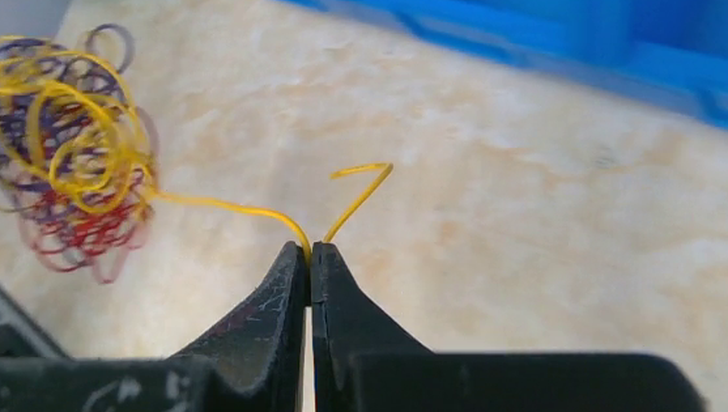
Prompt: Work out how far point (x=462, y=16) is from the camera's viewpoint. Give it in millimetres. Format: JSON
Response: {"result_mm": 276}

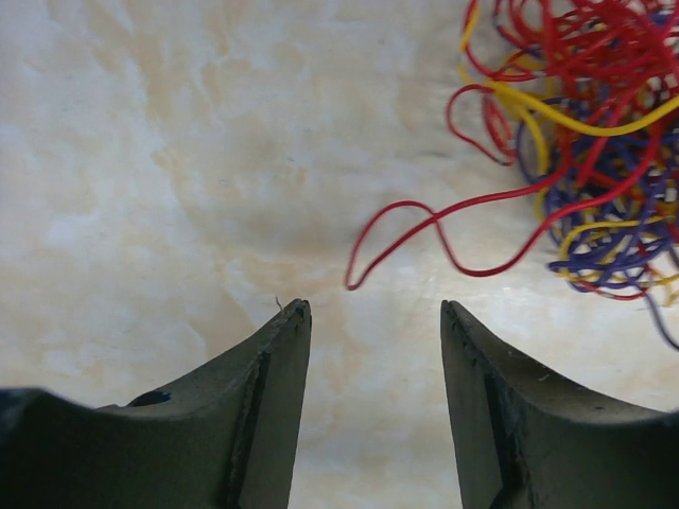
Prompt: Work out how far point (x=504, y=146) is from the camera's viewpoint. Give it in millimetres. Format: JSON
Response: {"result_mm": 163}

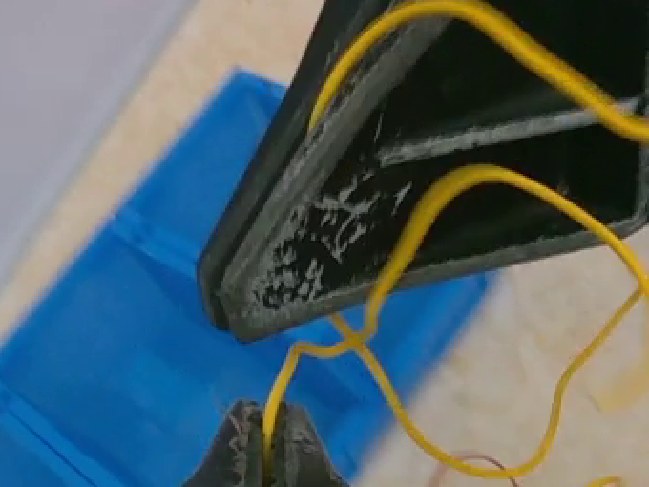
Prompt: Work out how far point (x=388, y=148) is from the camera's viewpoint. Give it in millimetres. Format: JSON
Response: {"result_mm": 139}

